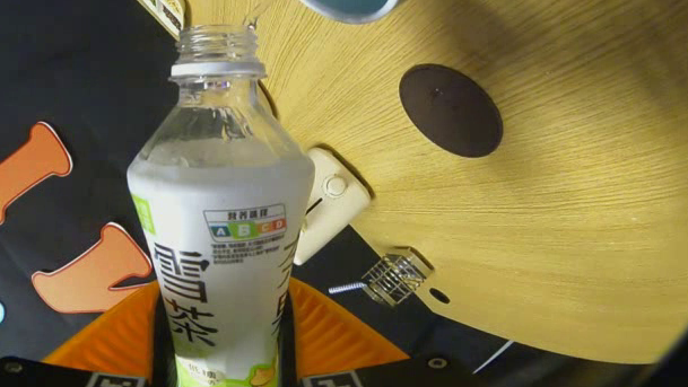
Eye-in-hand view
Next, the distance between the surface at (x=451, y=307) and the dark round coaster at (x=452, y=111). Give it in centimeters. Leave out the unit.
57.9
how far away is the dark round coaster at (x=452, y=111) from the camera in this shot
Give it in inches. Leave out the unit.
12.7
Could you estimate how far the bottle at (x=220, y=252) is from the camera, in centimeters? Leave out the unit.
9.0
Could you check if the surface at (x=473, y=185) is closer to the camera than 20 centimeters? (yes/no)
no
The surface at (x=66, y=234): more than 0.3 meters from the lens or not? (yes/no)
yes
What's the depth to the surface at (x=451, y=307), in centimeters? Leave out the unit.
74.9
